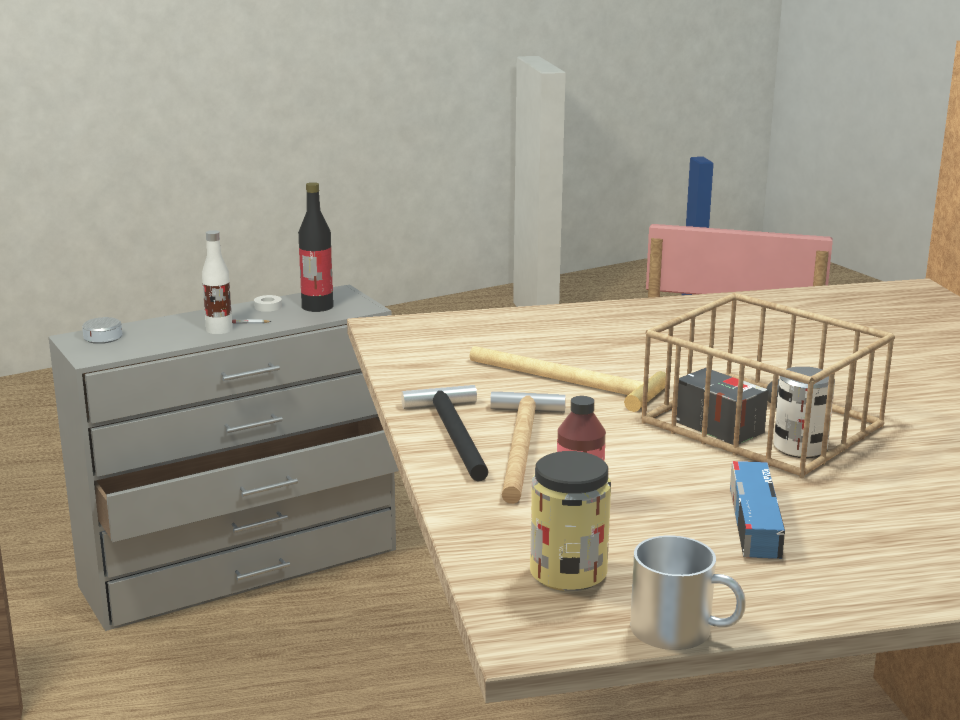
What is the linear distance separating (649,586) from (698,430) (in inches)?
22.23

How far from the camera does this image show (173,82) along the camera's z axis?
4525 mm

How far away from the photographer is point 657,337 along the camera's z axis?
191.2 centimetres

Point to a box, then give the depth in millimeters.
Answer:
(756,510), 1644 millimeters

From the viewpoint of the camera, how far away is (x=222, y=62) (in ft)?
15.055

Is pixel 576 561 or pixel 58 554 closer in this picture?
pixel 576 561

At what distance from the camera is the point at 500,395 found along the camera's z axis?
2.008m

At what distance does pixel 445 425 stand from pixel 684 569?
53.9cm

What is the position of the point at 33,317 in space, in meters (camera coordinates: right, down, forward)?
(-1.490, -0.142, 4.537)

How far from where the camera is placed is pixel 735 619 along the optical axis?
4.690ft

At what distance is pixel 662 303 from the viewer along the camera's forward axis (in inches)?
97.33

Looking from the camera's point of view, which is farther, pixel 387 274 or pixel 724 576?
pixel 387 274

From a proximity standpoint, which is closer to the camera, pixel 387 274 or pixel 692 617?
pixel 692 617

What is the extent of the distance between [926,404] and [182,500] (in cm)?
166.5

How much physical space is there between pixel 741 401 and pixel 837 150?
13.287 ft

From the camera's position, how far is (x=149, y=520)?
2.990 meters

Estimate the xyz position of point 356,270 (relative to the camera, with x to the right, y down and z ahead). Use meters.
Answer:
(-0.464, -0.336, 5.111)

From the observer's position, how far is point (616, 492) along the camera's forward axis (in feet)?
5.814
